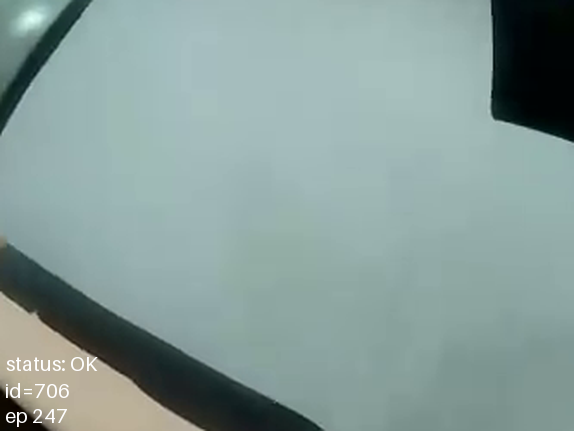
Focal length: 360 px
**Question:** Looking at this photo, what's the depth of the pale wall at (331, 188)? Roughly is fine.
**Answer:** 80 centimeters

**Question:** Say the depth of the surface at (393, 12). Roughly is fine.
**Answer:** 94 centimeters

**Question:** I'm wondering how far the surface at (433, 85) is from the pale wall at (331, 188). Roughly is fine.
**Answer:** 42 centimeters

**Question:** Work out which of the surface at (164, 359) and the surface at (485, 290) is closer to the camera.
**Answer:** The surface at (164, 359)

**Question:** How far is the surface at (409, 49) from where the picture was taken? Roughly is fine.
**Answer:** 90 centimeters

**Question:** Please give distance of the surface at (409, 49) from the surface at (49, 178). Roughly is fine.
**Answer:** 105 centimeters

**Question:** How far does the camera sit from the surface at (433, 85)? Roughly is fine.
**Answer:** 86 centimeters

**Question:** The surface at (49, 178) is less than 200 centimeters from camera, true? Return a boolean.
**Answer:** True

